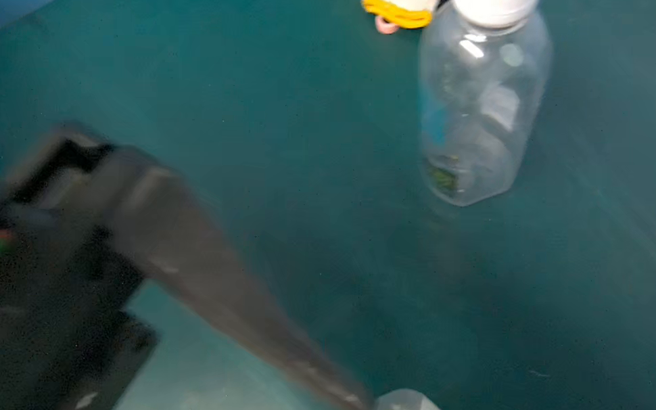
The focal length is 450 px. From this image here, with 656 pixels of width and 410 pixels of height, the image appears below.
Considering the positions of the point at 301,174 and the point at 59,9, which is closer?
the point at 301,174

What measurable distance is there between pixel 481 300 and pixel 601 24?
269 mm

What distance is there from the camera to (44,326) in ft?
0.345

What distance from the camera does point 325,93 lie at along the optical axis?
0.406 m

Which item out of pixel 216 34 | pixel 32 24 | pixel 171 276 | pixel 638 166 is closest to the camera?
pixel 171 276

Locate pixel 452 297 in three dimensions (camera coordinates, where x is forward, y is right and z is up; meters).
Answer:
(0.306, 0.087, -0.060)

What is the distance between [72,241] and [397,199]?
265 millimetres

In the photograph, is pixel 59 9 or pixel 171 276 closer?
pixel 171 276

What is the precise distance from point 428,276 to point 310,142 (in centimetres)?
14.5

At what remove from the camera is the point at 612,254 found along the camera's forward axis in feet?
0.985

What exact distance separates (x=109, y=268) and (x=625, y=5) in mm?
470

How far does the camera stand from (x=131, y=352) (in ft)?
0.443

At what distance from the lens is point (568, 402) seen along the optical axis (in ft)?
0.862

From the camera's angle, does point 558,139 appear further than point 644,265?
Yes

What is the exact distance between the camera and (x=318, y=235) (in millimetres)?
344

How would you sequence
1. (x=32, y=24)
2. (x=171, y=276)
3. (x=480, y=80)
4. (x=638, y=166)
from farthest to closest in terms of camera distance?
(x=32, y=24)
(x=638, y=166)
(x=480, y=80)
(x=171, y=276)

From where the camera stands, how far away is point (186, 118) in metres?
0.416

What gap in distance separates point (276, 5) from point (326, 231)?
0.780ft

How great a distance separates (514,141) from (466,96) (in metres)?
0.059

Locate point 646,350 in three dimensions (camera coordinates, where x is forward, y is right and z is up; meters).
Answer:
(0.268, 0.205, -0.088)

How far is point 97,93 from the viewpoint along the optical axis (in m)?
0.446

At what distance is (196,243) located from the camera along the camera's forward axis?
0.368 ft

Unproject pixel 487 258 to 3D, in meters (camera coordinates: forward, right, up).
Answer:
(0.314, 0.115, -0.036)
